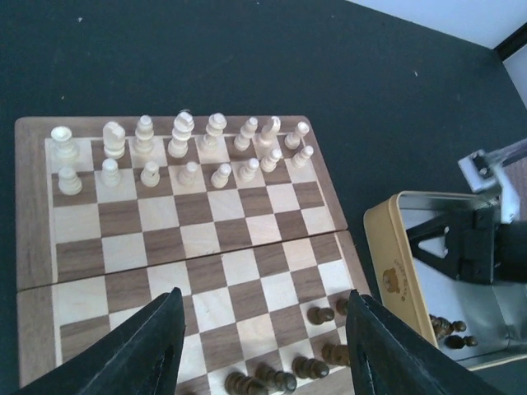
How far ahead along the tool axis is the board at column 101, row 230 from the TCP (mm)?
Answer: Approx. 145 mm
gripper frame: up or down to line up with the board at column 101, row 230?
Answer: Down
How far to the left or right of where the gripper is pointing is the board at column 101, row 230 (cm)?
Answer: Left 13.1 cm
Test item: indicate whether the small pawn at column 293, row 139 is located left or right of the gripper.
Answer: Right
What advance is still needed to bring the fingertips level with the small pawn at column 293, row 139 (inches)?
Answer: Approx. 10.8 in
